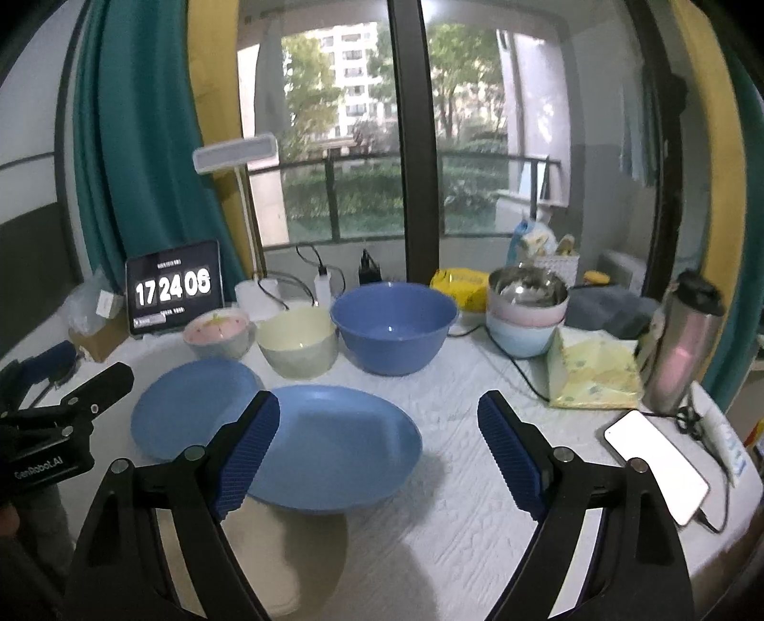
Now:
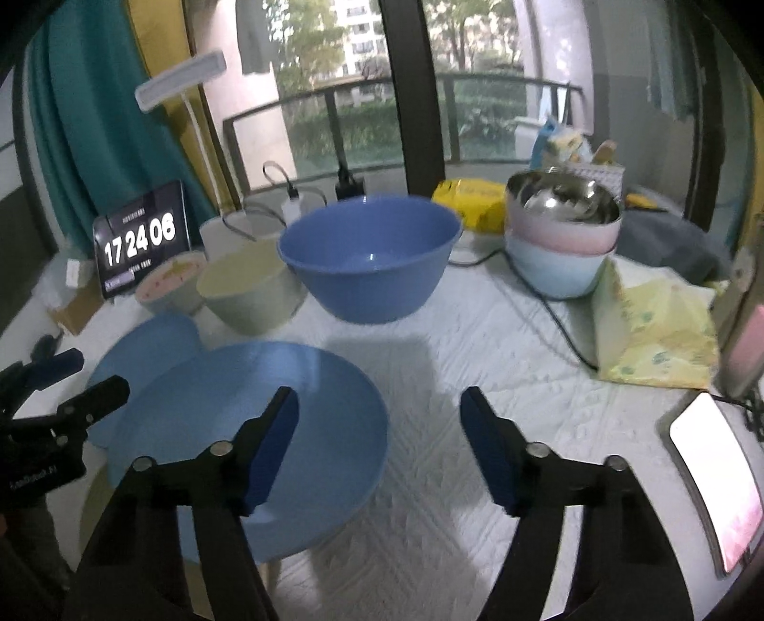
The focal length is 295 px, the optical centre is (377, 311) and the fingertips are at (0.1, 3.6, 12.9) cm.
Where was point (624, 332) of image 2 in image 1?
[564, 375]
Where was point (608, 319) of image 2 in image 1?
[555, 368]
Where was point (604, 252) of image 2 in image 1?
[555, 324]
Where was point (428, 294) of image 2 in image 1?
[432, 357]
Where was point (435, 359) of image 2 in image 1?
[440, 399]
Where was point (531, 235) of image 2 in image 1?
[504, 315]
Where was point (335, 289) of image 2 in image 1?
[368, 350]
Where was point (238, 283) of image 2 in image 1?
[299, 340]
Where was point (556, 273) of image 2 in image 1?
[521, 340]
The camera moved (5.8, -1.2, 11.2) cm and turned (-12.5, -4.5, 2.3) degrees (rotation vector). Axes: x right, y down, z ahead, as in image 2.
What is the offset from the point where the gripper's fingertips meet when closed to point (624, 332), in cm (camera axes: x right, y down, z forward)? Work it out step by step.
Same point in image 1: (564, 375)
Lens distortion: too large to triangulate
Depth by eye: about 14.8 cm
Right of the camera: about 16.8 cm
Down from the camera: about 1.4 cm
From the fingertips = (right, down, depth) - fingertips = (16.8, 1.4, 14.8) - (0.1, 3.6, 12.9) = (16.7, -2.2, 1.9) cm
Between the fingers? no
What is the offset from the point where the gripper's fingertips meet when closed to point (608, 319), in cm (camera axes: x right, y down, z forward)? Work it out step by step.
Same point in image 1: (555, 368)
Lens distortion: too large to triangulate
Depth by eye: about 17.8 cm
Right of the camera: about 18.0 cm
Down from the camera: about 0.6 cm
From the fingertips = (right, down, depth) - fingertips = (18.0, 0.6, 17.8) - (0.1, 3.6, 12.9) = (17.9, -3.0, 4.9) cm
Between the fingers? no
